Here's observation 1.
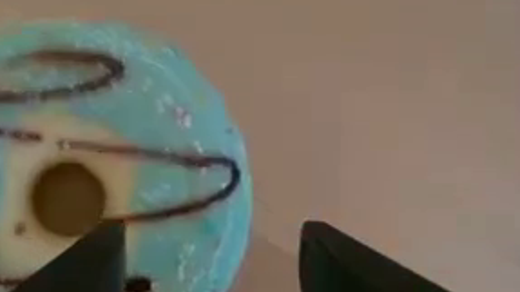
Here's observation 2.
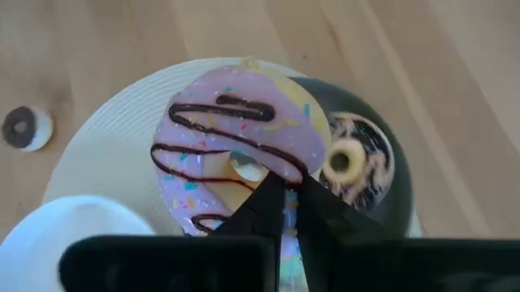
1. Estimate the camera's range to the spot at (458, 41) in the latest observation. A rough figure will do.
0.23 m
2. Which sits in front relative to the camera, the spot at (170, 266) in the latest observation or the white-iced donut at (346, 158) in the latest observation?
The spot at (170, 266) in the latest observation
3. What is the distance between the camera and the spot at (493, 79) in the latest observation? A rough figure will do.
0.22 m
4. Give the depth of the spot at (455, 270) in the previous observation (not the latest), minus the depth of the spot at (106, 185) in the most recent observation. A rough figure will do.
-0.10 m
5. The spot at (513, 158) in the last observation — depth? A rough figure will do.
0.21 m
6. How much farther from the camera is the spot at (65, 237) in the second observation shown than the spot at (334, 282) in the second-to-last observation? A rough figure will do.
0.16 m
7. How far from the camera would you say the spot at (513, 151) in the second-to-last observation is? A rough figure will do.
0.16 m
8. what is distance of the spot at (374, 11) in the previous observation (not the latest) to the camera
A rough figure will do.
0.16 m
